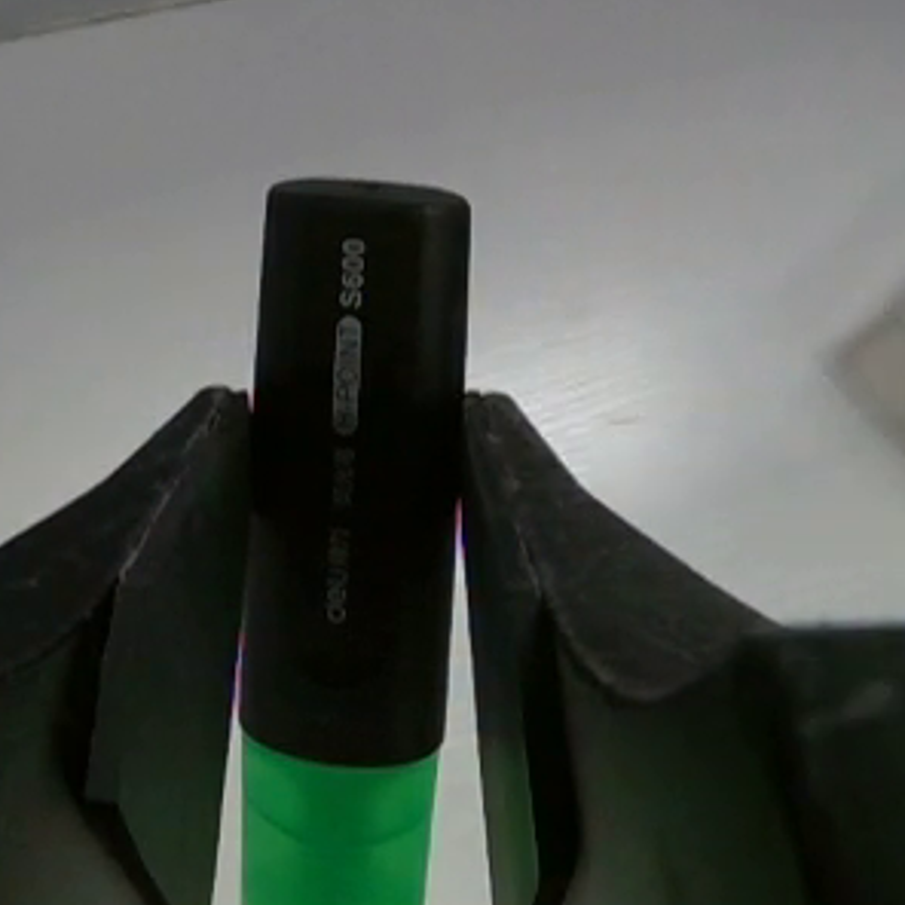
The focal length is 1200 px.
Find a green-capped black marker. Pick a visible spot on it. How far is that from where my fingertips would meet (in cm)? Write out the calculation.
Where the fingertips would meet: pixel (356, 414), depth ≈ 14.9 cm
Green-capped black marker: pixel (365, 282), depth ≈ 13.7 cm
Ahead = object depth - fingertip depth = 13.7 - 14.9 = -1.2 cm
Right of the fingertips ≈ 0.2 cm
Down from the fingertips ≈ -1.6 cm
Total distance = sqrt(ahead^2 + right^2 + down^2) = sqrt((-1.2)^2 + 0.2^2 + (-1.6)^2) = 2.0 cm
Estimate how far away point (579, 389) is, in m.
0.510
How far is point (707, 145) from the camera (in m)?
0.580
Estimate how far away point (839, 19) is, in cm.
63.5
